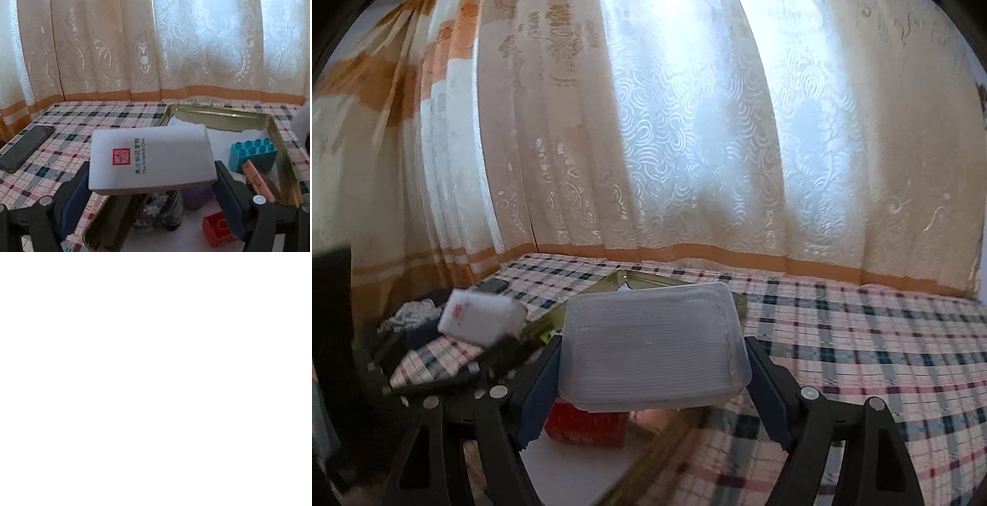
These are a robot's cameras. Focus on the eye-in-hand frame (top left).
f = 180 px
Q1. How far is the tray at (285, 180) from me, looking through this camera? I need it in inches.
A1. 7.2 in

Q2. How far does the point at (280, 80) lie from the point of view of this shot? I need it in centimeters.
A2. 39.8 cm

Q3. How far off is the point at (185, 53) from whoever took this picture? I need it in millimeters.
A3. 423 mm

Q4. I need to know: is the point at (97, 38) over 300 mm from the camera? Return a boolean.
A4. True

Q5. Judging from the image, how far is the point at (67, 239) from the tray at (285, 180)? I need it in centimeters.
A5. 27.6 cm

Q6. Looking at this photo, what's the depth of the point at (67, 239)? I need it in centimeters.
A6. 16.3 cm

